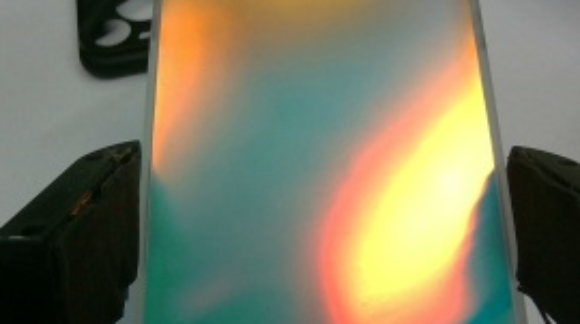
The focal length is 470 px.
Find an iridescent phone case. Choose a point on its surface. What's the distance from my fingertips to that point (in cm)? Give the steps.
Where the fingertips would meet: at (320, 165), depth ≈ 11.2 cm
Iridescent phone case: at (331, 305), depth ≈ 7.8 cm
Forward = object depth − fingertip depth = 7.8 − 11.2 = -3.4 cm
Right of the fingertips ≈ -0.1 cm
Down from the fingertips ≈ 2.3 cm
Straight-line distance = √(forward² + right² + down²) = √((-3.4)² + (-0.1)² + 2.3²) = 4.1 cm
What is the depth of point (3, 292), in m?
0.065
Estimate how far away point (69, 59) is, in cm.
21.6
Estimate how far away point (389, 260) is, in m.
0.080
